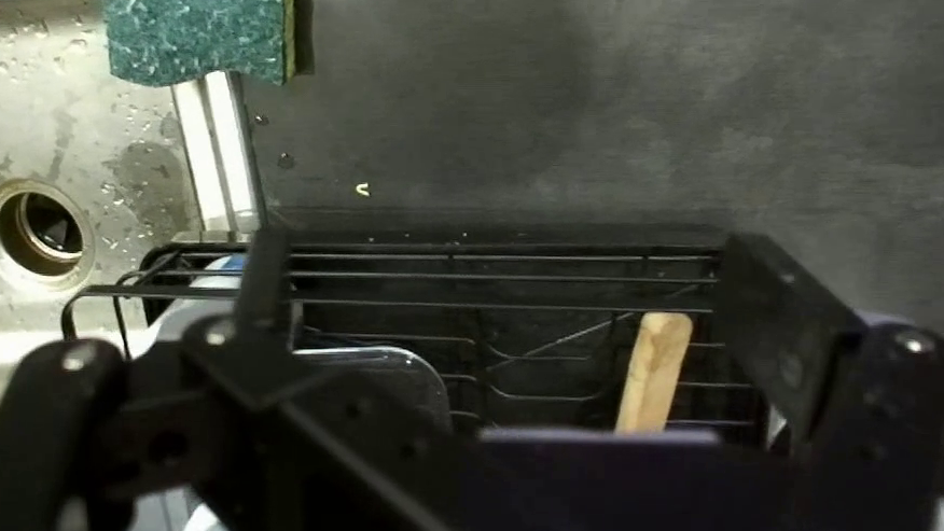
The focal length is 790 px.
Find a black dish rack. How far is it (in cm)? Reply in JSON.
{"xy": [518, 313], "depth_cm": 48.2}
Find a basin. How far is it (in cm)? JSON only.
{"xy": [40, 168], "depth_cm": 70.9}
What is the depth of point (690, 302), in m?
0.43
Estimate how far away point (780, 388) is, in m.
0.14
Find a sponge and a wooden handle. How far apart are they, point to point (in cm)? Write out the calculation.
Sponge: pixel (203, 19), depth ≈ 45.2 cm
Wooden handle: pixel (667, 326), depth ≈ 42.6 cm
Offset across the image ≈ 30.7 cm
Depth offset = 45.2 - 42.6 = 2.6 cm
Straight-line distance = √(offset across the image² + depth offset²) = √(30.7² + 2.6²) = 30.8 cm
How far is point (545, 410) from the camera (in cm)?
49.5
